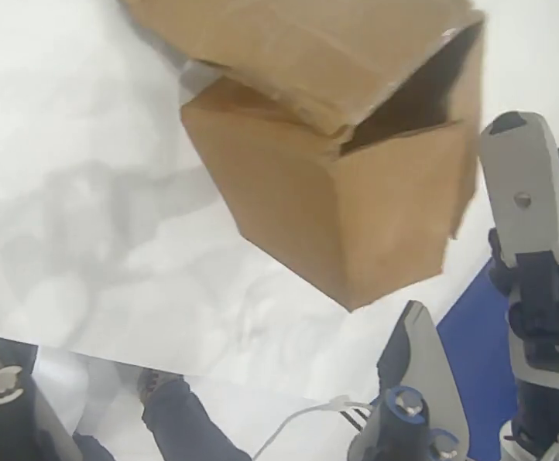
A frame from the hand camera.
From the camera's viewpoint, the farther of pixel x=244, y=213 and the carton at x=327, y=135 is pixel x=244, y=213.
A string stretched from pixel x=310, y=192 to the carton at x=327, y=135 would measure 2.0 centimeters.
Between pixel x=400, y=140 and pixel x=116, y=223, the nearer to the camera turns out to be pixel x=400, y=140.
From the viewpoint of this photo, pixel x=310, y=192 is 12.3 centimeters away.
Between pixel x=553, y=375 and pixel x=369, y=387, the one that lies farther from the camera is pixel x=369, y=387.
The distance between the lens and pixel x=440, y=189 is 13.6 centimeters.
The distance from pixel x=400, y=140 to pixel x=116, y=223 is 11.5 centimeters.
